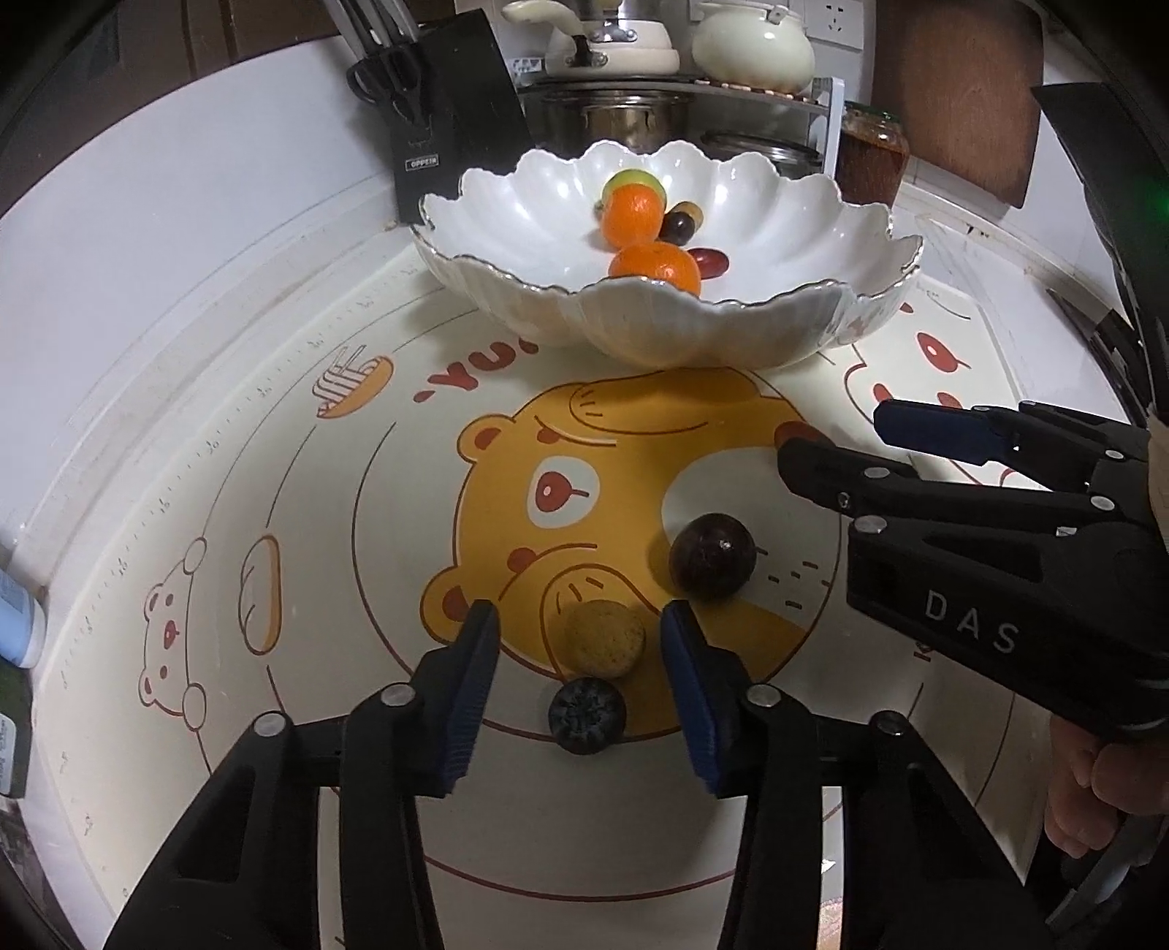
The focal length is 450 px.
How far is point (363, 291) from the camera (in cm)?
29.4
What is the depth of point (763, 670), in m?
0.12
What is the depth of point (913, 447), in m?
0.14
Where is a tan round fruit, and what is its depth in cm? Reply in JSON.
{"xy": [605, 638], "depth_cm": 11.7}
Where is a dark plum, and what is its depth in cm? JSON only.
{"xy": [711, 557], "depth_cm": 12.5}
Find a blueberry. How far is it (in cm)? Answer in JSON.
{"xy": [587, 715], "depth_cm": 10.8}
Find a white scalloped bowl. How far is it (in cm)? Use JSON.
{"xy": [841, 308], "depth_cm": 12.6}
